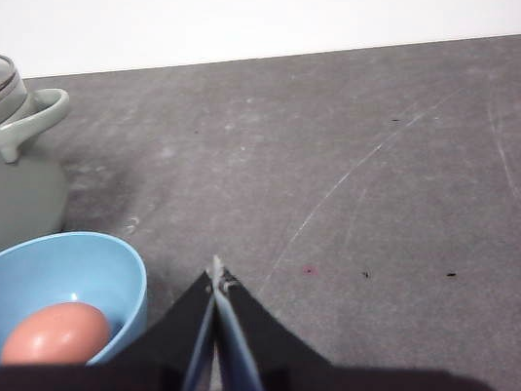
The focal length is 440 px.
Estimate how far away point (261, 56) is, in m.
0.75
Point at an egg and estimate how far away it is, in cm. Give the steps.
Location: (65, 332)
Edges: (10, 333), (110, 332)
Size in the image = sqrt((110 - 10)**2 + (333 - 332)**2) = 100 px
Real size ~ 5.4 cm
Distance = focal length * real size / size in the image = 440 * 5.4 / 100 = 23.8 cm
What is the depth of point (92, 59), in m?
0.80
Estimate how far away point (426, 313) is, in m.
0.26
